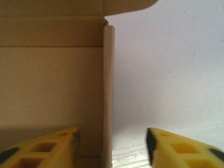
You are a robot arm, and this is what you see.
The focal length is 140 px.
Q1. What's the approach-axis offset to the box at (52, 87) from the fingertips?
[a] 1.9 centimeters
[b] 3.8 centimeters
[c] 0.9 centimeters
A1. b

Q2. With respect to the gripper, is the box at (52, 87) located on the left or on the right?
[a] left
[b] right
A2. a

